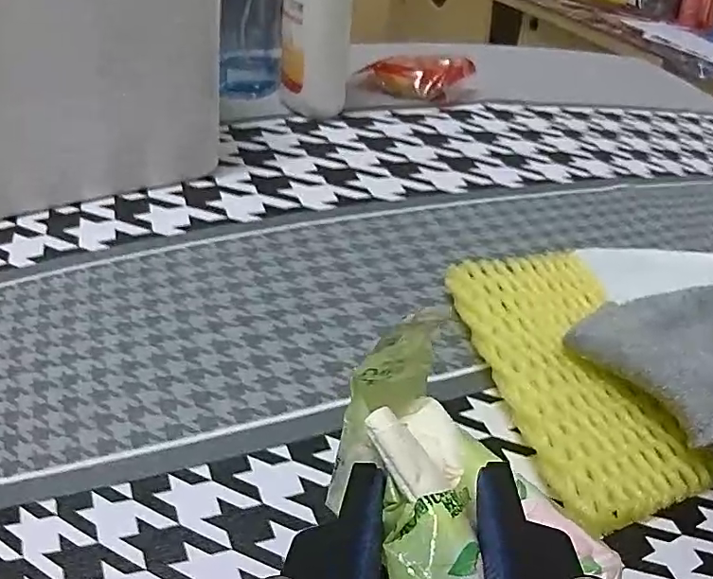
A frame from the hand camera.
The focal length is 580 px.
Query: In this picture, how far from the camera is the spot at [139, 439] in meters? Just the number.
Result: 0.165
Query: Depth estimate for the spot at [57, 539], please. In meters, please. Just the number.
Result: 0.135
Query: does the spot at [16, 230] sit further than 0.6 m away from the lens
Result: nope
